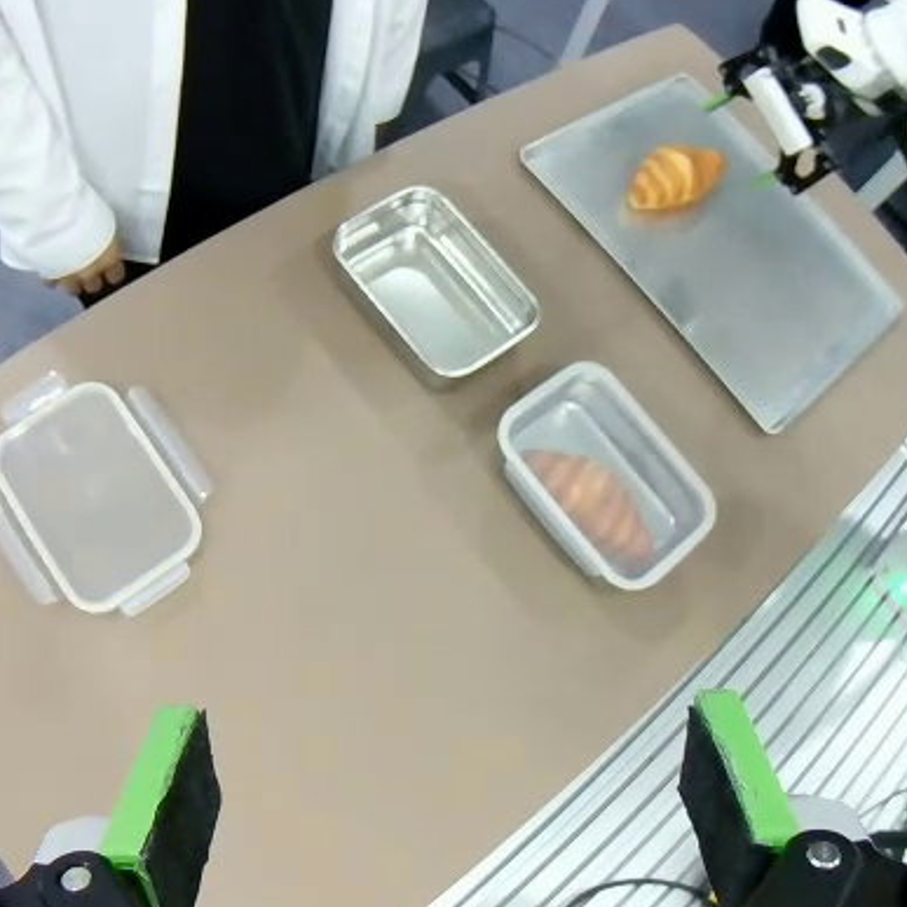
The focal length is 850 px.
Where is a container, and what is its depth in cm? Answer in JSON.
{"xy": [441, 296], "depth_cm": 80.6}
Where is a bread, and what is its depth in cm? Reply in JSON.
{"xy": [676, 179], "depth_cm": 86.6}
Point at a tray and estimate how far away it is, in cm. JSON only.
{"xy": [755, 275], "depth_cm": 90.0}
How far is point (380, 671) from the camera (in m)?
0.686
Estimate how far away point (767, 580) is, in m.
0.784
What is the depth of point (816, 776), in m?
0.876
